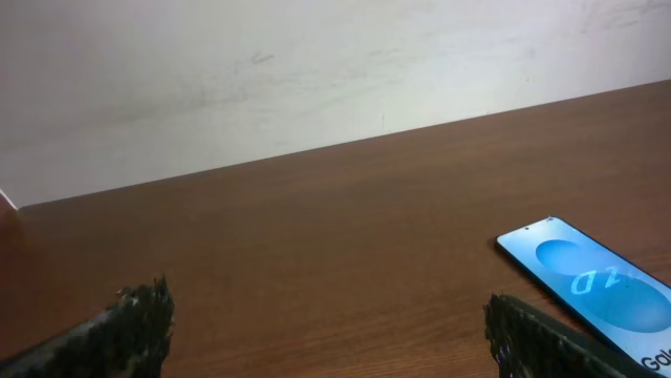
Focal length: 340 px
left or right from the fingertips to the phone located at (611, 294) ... right
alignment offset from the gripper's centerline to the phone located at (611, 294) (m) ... right: 0.215, down: 0.116
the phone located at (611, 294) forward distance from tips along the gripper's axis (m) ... 0.129
